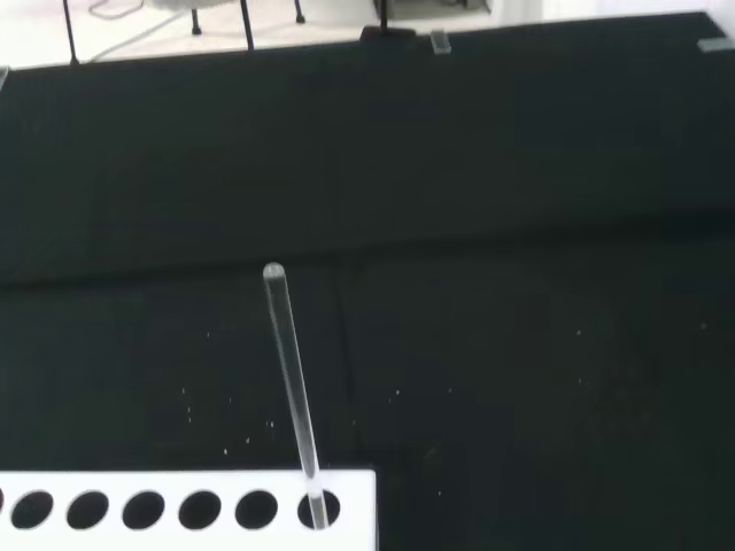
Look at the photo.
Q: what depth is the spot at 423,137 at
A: Around 0.701 m
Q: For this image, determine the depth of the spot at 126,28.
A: Around 2.280 m
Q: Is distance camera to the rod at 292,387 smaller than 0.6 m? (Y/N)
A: Y
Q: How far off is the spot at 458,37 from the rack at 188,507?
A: Around 0.644 m
